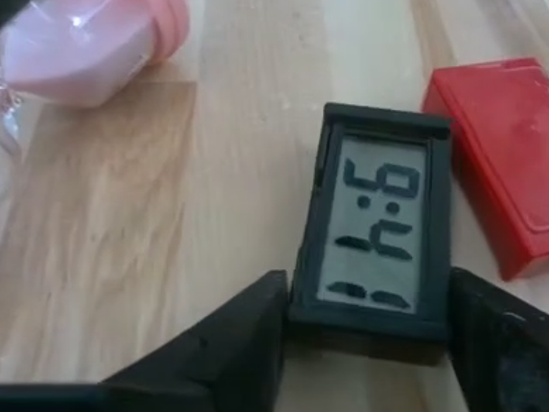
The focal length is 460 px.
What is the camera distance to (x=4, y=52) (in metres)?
0.121

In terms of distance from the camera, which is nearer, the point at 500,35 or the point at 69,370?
the point at 69,370

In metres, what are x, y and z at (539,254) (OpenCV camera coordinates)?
(0.059, 0.011, 0.096)

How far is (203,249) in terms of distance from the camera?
116 millimetres

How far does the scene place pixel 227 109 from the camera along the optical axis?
0.138 meters

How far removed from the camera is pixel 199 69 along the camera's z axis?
14.7 centimetres

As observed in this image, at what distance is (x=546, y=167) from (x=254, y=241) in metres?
0.074

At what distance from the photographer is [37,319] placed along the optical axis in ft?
0.356

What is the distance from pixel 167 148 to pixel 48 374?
0.205 ft

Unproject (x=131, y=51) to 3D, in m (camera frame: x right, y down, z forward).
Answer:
(-0.038, -0.042, 0.129)

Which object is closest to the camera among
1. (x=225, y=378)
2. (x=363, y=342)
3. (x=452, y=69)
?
(x=225, y=378)

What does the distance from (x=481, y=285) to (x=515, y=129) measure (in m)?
0.046

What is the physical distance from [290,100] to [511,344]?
0.310 feet

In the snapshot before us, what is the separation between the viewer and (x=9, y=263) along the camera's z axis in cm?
11.6

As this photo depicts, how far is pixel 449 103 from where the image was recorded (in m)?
0.117

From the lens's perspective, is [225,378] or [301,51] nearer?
[225,378]

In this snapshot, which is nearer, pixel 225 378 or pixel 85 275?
pixel 225 378

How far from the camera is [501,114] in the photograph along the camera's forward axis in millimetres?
113

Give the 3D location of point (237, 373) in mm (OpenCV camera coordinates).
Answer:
(-5, 24, 67)

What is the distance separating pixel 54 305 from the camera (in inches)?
4.33

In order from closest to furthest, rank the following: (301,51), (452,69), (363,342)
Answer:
(363,342) → (452,69) → (301,51)

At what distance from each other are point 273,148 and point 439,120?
4.6 centimetres

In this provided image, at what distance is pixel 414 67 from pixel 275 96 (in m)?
0.047
